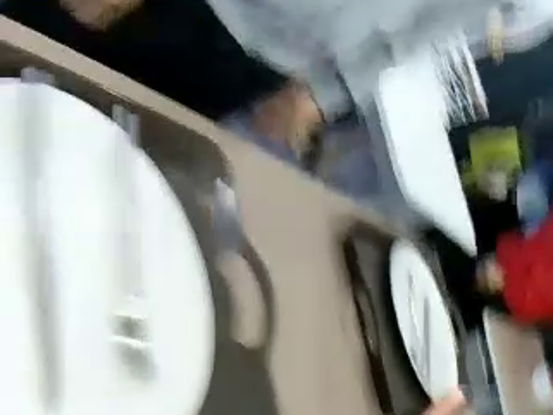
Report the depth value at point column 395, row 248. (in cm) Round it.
98cm
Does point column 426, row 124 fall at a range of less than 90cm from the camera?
nope
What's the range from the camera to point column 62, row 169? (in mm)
407mm
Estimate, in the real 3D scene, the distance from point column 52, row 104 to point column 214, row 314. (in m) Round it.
0.22m
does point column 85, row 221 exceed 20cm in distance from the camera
yep
